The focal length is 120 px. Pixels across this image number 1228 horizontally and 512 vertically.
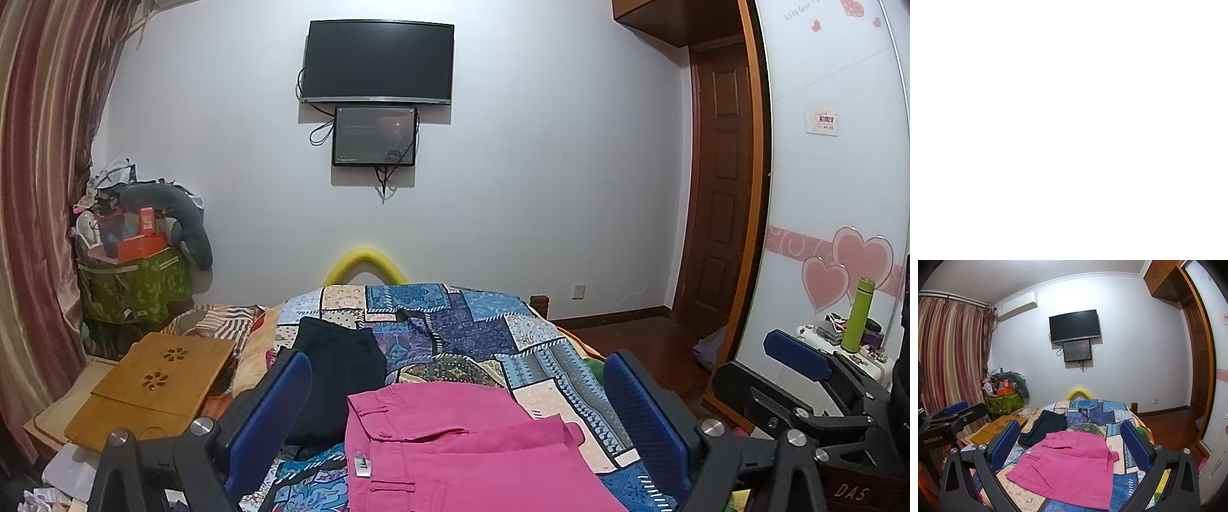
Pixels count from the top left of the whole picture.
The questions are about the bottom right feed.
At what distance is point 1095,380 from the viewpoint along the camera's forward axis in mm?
1710

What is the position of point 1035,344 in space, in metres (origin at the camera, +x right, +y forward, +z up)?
(-0.555, 1.785, 0.705)

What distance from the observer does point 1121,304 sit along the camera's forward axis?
137.2cm

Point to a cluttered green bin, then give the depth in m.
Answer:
[1003, 400], 1.578 m

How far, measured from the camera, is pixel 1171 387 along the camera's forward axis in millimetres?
1466

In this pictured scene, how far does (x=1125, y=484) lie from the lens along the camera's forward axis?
243 millimetres

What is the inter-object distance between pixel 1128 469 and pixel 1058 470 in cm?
24.0

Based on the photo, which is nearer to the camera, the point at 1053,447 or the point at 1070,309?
the point at 1053,447

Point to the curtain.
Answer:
(951, 352)

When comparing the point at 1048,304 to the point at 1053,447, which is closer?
the point at 1053,447

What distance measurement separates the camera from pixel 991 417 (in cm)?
180.5

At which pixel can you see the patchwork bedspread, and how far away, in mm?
[1101,412], 865 mm

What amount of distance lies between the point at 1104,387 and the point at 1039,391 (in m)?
1.028

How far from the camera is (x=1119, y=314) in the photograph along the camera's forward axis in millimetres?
1422

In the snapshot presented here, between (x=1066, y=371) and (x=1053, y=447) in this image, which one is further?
(x=1066, y=371)

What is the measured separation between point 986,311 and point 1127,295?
2.580m

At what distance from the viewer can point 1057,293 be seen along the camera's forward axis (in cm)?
151.3

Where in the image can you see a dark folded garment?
[1045, 427]

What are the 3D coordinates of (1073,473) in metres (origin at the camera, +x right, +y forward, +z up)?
(0.011, 0.289, -0.249)

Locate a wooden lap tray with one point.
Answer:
[999, 427]

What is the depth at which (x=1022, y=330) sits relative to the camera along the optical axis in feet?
5.832

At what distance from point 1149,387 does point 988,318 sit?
3157mm
